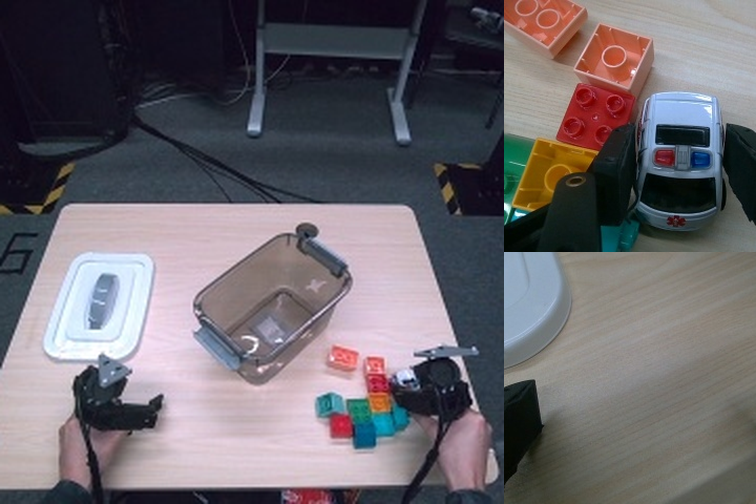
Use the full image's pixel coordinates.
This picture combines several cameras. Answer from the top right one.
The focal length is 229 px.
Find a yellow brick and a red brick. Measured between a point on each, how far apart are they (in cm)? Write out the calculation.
Yellow brick: at (551, 173), depth ≈ 10.4 cm
Red brick: at (595, 114), depth ≈ 11.3 cm
Offset in the image plane ≈ 3.3 cm
Depth offset = 11.3 − 10.4 = 0.9 cm
Total distance = √(offset in the image plane² + depth offset²) = √(3.3² + 0.9²) = 3.4 cm
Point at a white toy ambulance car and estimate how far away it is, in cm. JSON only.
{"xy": [680, 158], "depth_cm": 7.0}
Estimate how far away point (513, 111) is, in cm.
13.6
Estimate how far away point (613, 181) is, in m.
0.069
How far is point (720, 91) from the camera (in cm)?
13.7
